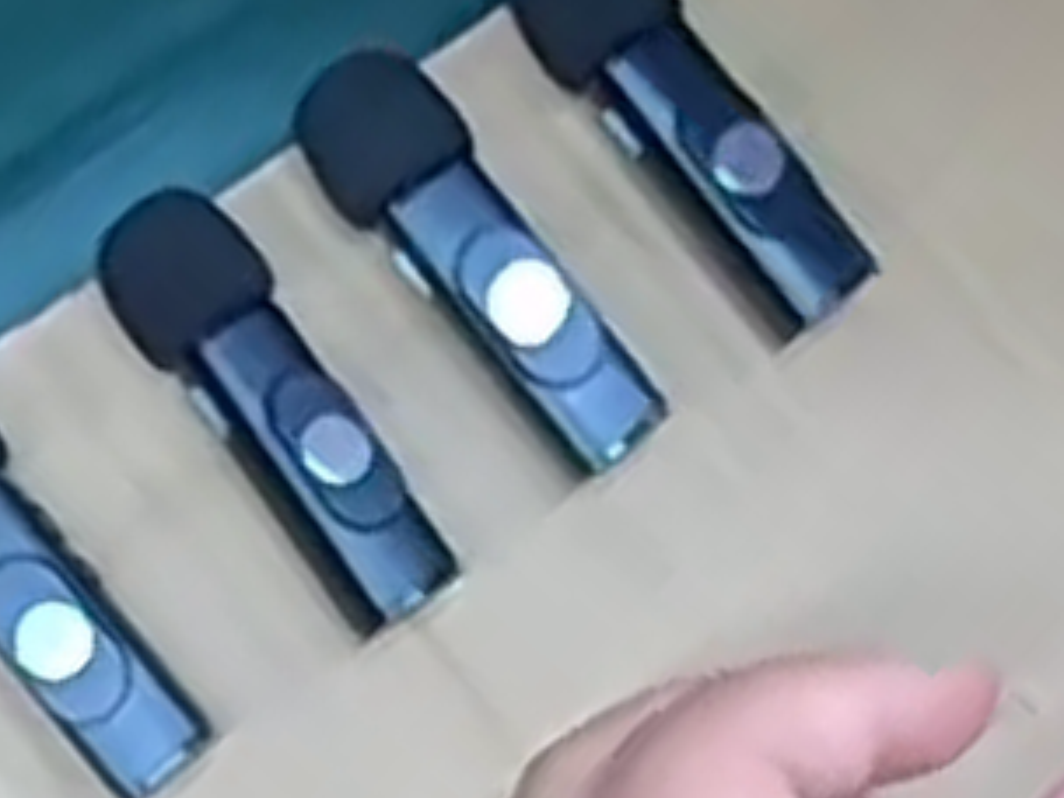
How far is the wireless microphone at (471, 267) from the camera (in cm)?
33.6
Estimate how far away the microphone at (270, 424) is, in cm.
33.2
